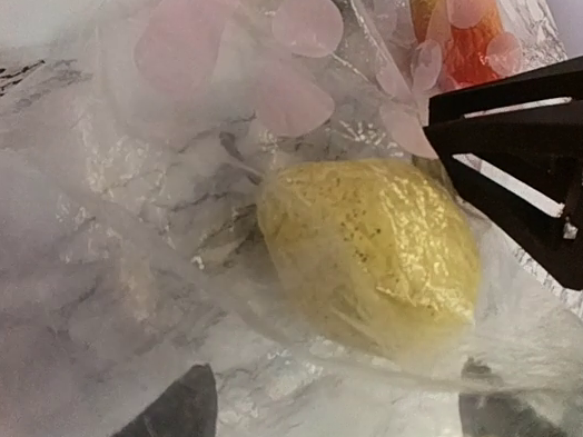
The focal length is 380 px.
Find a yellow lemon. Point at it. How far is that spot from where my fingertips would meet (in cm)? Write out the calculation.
Where the fingertips would meet: pixel (337, 385), depth: about 9.3 cm
Yellow lemon: pixel (367, 255), depth: about 10.9 cm
Ahead = object depth - fingertip depth = 10.9 - 9.3 = 1.6 cm
Right of the fingertips: about 0.9 cm
Down from the fingertips: about -3.4 cm
Distance = sqrt(ahead^2 + right^2 + down^2) = sqrt(1.6^2 + 0.9^2 + (-3.4)^2) = 3.9 cm
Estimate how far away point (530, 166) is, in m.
0.14
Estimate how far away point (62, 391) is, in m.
0.09
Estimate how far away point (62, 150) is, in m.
0.11
